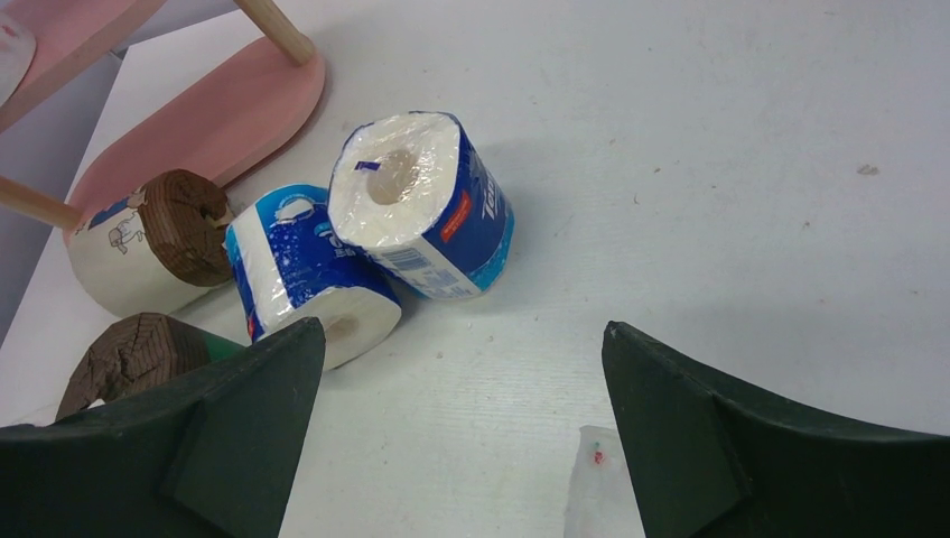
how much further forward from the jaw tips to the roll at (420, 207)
Approximately 5.5 inches.
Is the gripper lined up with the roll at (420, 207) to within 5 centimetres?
No.
